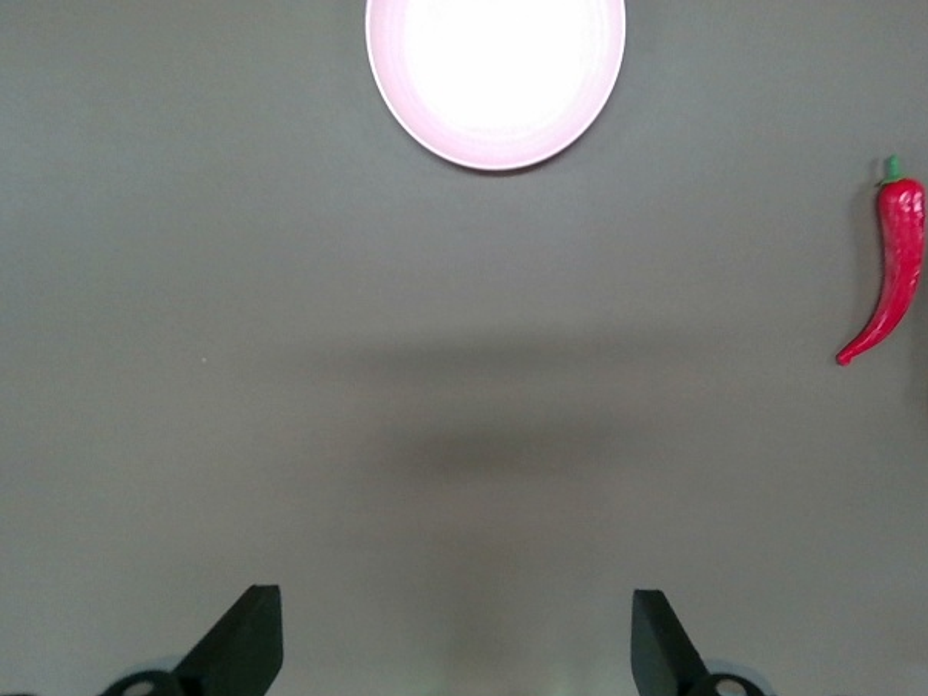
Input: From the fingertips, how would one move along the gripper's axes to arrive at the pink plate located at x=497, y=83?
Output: 1.0 cm right, then 26.8 cm up, then 33.5 cm forward
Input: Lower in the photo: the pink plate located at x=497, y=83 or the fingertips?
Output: the fingertips
